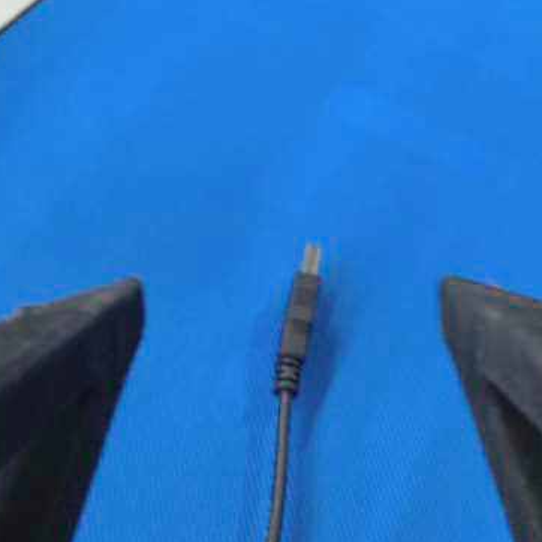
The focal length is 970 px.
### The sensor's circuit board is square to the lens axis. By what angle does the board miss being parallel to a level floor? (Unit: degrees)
38

